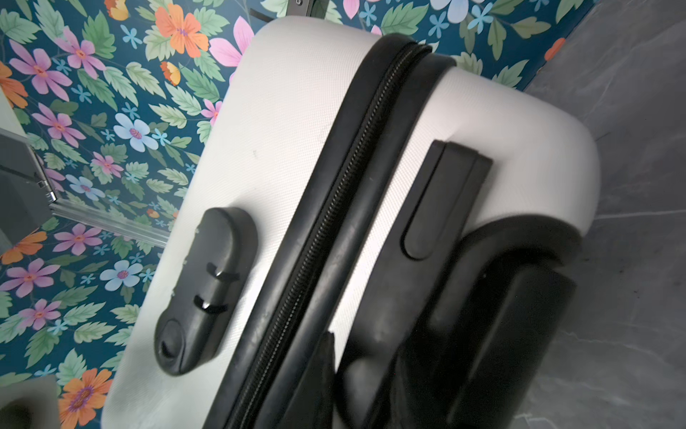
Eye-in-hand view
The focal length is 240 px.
* **camera range to the spot at pixel (594,108):** 11.4 in.
* **depth diff the spot at pixel (98,258) - the spot at pixel (526,231):** 23.2 in.
* **farther from camera (the spot at pixel (158,252) vs the spot at pixel (384,347)):** The spot at pixel (158,252).
* **3D distance between the spot at pixel (163,234) and the spot at pixel (594,108):** 40.6 in.
* **the spot at pixel (550,131) observed depth:** 3.6 in.
* **depth to the spot at pixel (163,234):** 29.7 in.
* **the spot at pixel (526,231) / the spot at pixel (384,347) distance:** 2.4 in.
* **range the spot at pixel (550,131) to the spot at pixel (98,258):** 39.7 in.
